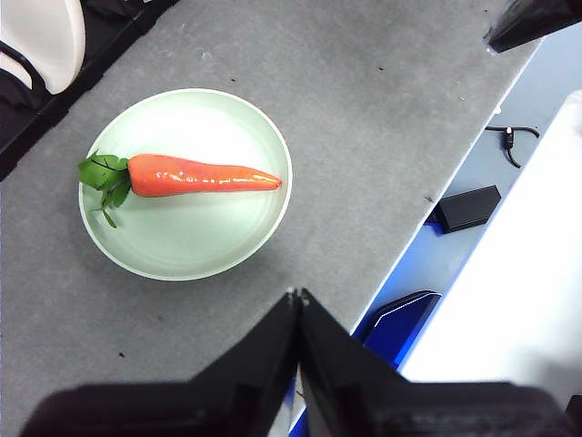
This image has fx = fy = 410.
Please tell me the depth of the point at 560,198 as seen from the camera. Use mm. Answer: approx. 432 mm
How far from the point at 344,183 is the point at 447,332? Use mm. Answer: approx. 171 mm
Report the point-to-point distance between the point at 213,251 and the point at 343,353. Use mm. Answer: approx. 316 mm
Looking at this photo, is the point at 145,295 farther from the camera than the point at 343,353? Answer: yes
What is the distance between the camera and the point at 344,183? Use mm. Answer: approx. 421 mm
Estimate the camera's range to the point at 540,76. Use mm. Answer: approx. 1399 mm
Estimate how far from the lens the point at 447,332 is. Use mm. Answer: approx. 372 mm
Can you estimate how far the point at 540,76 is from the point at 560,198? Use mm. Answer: approx. 1203 mm
